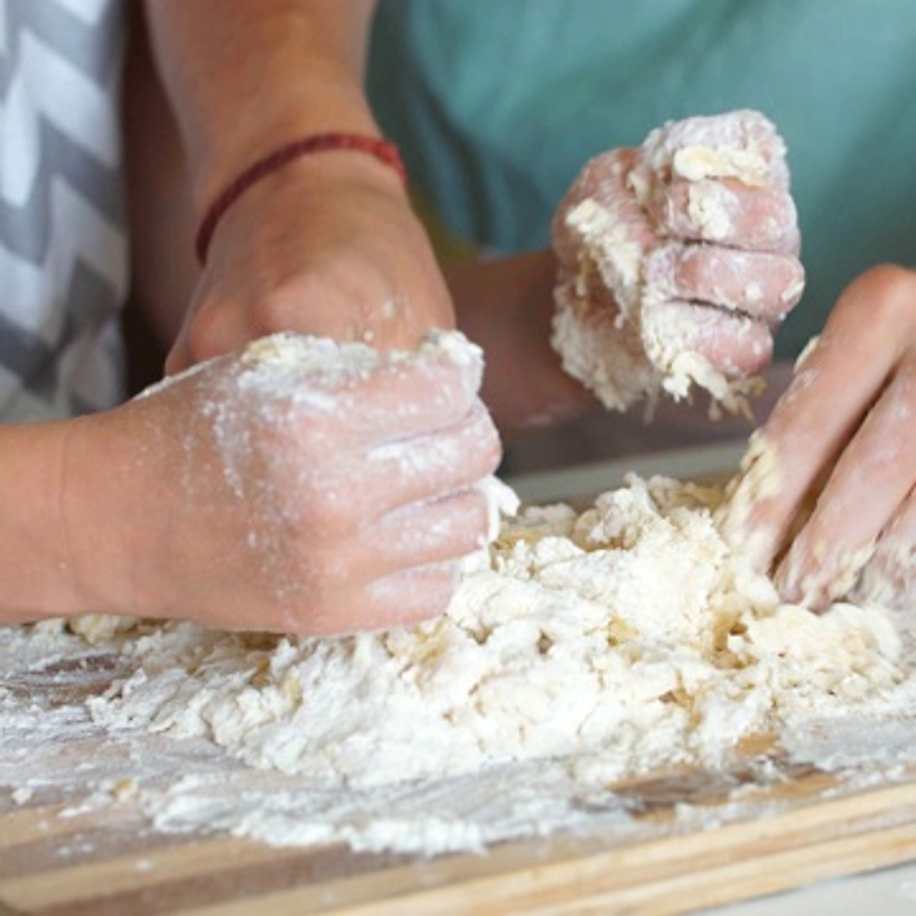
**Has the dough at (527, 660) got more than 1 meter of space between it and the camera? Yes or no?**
no

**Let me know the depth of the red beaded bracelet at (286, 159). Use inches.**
It's about 27.5 inches away.

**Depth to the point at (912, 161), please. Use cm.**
86.3 centimeters, roughly.

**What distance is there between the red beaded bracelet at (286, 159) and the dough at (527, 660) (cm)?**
~17.1 centimeters

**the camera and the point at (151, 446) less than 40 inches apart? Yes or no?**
yes

